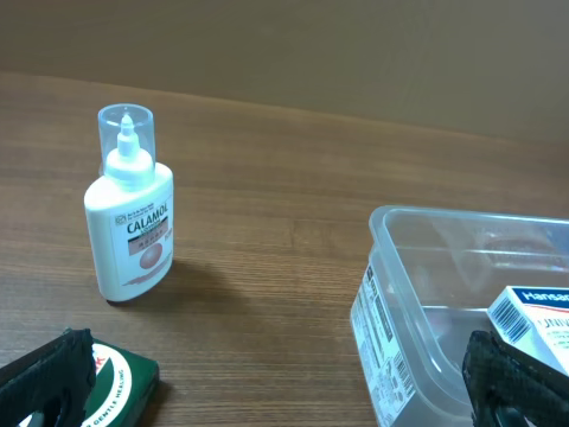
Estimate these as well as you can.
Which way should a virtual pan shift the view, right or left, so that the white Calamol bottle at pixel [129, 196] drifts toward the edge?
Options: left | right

right

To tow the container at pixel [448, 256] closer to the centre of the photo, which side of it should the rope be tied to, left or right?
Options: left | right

left

